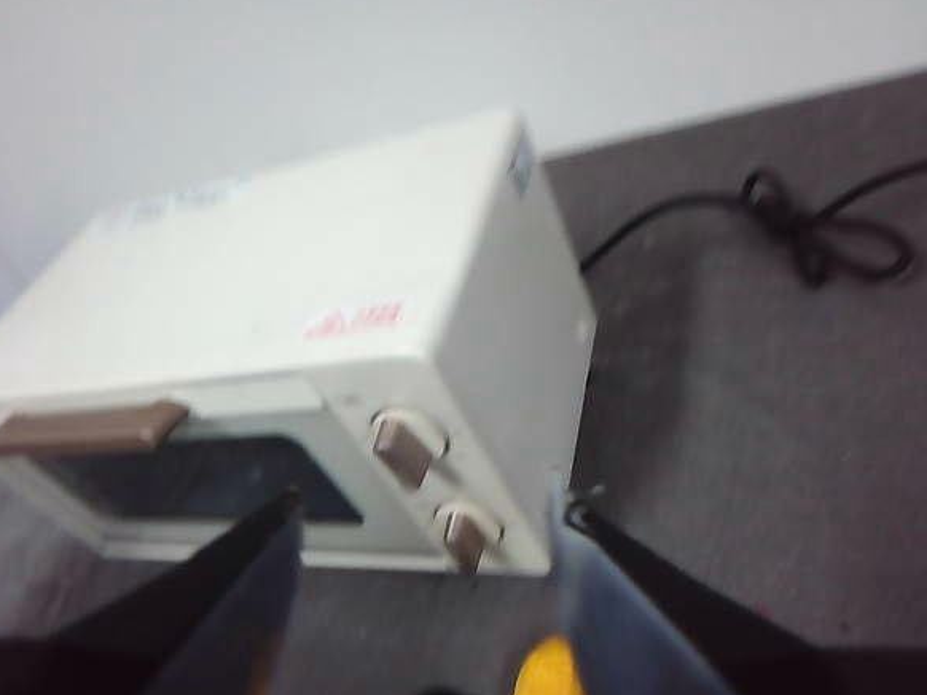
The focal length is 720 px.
<question>With sorted(objs, key=lambda o: o.x), would the oven at (306, 338) appear after or before a detection at the image's centre column?</question>
<answer>before</answer>
<question>The oven at (306, 338) would end up on which side, right or left, if the picture were turned through 360°?</question>
<answer>left</answer>
